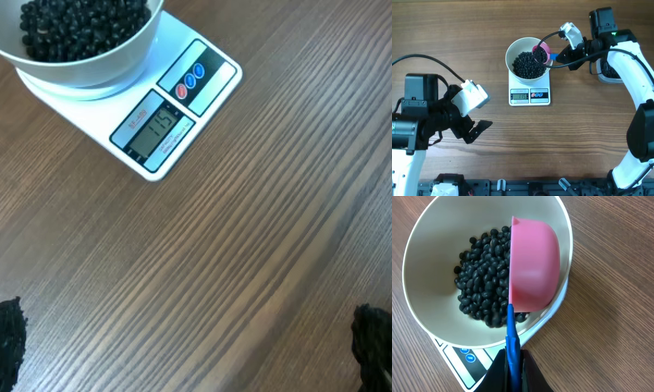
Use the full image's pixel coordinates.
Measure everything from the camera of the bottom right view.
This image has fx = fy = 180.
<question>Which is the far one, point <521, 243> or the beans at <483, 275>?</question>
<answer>the beans at <483, 275></answer>
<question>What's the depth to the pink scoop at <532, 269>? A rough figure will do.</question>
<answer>approximately 120mm</answer>
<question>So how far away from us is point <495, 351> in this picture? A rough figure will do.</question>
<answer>approximately 216mm</answer>
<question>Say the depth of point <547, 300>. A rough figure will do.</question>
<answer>approximately 133mm</answer>
